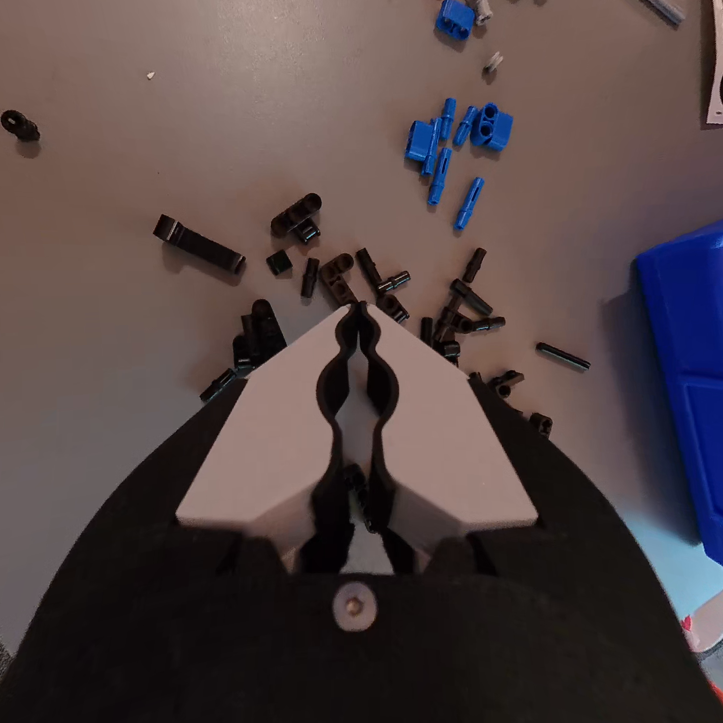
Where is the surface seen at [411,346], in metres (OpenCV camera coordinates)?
(0.014, -0.005, 0.106)

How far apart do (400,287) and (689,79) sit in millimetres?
192

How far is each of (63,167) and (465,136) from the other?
0.527ft

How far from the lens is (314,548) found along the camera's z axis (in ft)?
0.583

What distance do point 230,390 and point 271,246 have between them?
86 millimetres

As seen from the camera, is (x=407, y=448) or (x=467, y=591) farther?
(x=407, y=448)

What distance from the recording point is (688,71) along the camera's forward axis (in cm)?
19.1

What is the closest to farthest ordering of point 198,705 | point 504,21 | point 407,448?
point 198,705, point 407,448, point 504,21

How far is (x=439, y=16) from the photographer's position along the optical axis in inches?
6.06

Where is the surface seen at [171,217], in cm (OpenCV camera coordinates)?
(-7.4, -5.7, 14.6)

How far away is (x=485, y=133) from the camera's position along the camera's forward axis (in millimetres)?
167

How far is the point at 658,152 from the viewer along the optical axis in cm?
19.3

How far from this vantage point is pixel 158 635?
0.158 ft

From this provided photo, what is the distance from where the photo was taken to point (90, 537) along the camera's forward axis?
62 mm

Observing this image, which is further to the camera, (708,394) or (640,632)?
(708,394)

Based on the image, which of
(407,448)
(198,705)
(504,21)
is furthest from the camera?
(504,21)

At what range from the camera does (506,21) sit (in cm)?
16.5

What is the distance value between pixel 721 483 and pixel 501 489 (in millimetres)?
189

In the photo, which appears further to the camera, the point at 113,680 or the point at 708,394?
the point at 708,394

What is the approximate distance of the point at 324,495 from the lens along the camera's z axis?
7.2cm

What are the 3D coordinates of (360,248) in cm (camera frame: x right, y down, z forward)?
(0.0, -5.0, 16.5)

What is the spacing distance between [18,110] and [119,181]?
3.8 centimetres

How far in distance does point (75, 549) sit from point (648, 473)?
0.264 metres
